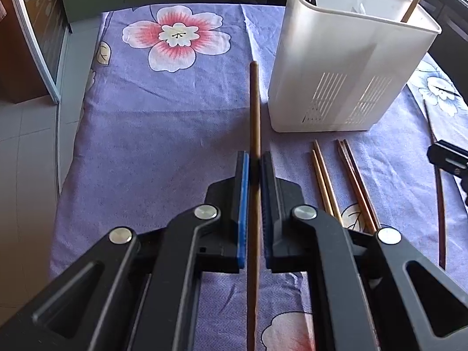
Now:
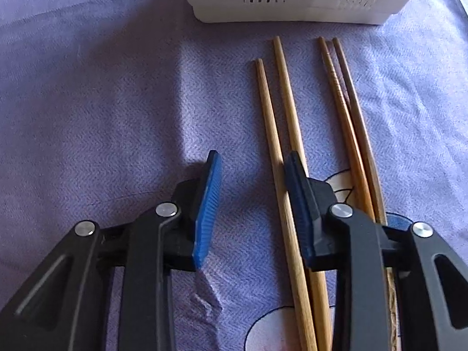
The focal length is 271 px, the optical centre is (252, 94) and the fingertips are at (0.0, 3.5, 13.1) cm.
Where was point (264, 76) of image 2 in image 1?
[316, 160]
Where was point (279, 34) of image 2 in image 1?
[316, 138]
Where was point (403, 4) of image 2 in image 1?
[380, 118]
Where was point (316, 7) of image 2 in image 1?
[335, 124]
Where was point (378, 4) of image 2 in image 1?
[366, 120]
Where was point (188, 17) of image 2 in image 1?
[269, 129]
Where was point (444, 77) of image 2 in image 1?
[407, 154]
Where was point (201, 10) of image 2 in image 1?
[279, 126]
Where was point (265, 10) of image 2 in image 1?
[310, 126]
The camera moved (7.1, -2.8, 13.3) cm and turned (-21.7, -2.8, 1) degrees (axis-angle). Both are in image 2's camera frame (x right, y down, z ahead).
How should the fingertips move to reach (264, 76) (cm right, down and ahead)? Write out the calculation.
In image 1: (316, 160)
Lens distortion: small
With the camera's turn undone = (316, 160) rotated by (21.7, 2.8, -1) degrees = (329, 55)
Parallax in x = 329 − 264 = 65 px
Pixels from centre = 329 − 252 = 77 px
Depth = (focal length × move right − pixels from centre × move ahead) ÷ parallax = (271 × 7.1 − 77 × 13.3) ÷ 65 = (1924.1 − 1024.1) ÷ 65 = 900 ÷ 65 = 13.8 cm
Right of the camera = (x − centre x) × depth ÷ focal length = (264 − 252) × 13.8 ÷ 271 = 0.6 cm
Down from the camera = (y − centre y) × depth ÷ focal length = (76 − 94) × 13.8 ÷ 271 = -0.9 cm
From the fingertips = (right, down, depth) − fingertips = (0.6, -0.9, 13.8) − (0.0, 3.5, 13.1) = (0.6, -4.4, 0.7) cm
Between the fingers? no
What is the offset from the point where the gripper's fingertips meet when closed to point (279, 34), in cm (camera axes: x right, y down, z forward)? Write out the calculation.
In image 1: (316, 138)
Lens distortion: small
With the camera's turn undone = (316, 138) rotated by (21.7, 2.8, -1) degrees = (331, 33)
Parallax in x = 331 − 279 = 52 px
Pixels from centre = 331 − 252 = 79 px
Depth = (focal length × move right − pixels from centre × move ahead) ÷ parallax = (271 × 7.1 − 79 × 13.3) ÷ 52 = (1924.1 − 1050.7) ÷ 52 = 873.4 ÷ 52 = 16.8 cm
Right of the camera = (x − centre x) × depth ÷ focal length = (279 − 252) × 16.8 ÷ 271 = 1.7 cm
Down from the camera = (y − centre y) × depth ÷ focal length = (34 − 94) × 16.8 ÷ 271 = -3.7 cm
From the fingertips = (right, down, depth) − fingertips = (1.7, -3.7, 16.8) − (0.0, 3.5, 13.1) = (1.7, -7.2, 3.7) cm
Between the fingers? no
